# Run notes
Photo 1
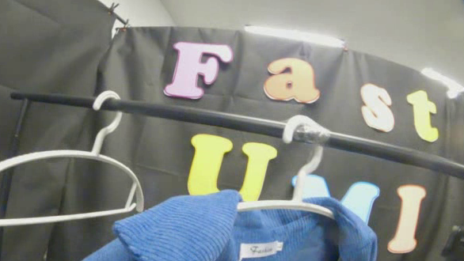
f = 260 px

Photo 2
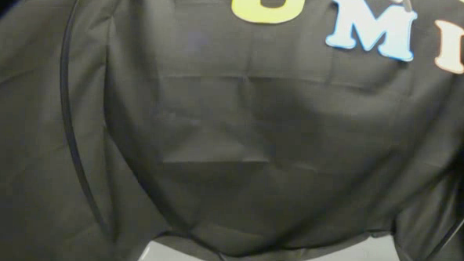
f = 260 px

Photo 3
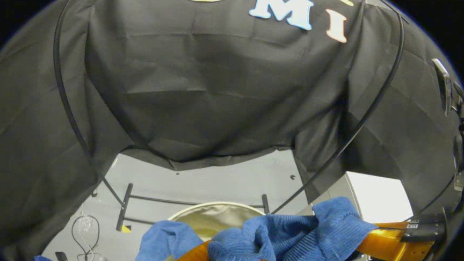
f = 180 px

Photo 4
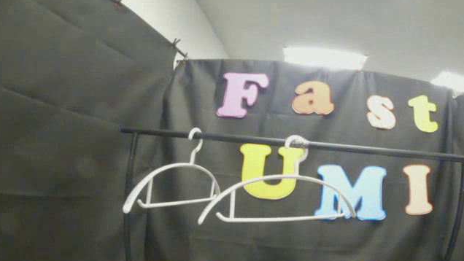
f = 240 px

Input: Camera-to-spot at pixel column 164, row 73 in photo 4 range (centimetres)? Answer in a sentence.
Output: The z-distance from the camera to the spot at pixel column 164, row 73 in photo 4 is 151.8 centimetres.
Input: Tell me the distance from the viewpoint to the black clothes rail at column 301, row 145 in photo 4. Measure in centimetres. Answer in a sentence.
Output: The black clothes rail at column 301, row 145 in photo 4 is at a depth of 50.1 centimetres.
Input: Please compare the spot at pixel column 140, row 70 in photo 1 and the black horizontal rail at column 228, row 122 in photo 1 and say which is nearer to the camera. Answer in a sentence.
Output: In the comparison between the spot at pixel column 140, row 70 in photo 1 and the black horizontal rail at column 228, row 122 in photo 1, the closer to the camera is the black horizontal rail at column 228, row 122 in photo 1.
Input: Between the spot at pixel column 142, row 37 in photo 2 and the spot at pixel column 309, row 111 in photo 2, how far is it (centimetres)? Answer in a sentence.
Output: A string stretched from the spot at pixel column 309, row 111 in photo 2 to the spot at pixel column 142, row 37 in photo 2 would measure 76.4 centimetres.
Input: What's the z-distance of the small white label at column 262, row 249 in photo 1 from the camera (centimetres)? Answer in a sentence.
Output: The camera depth at the small white label at column 262, row 249 in photo 1 is 20.3 centimetres.
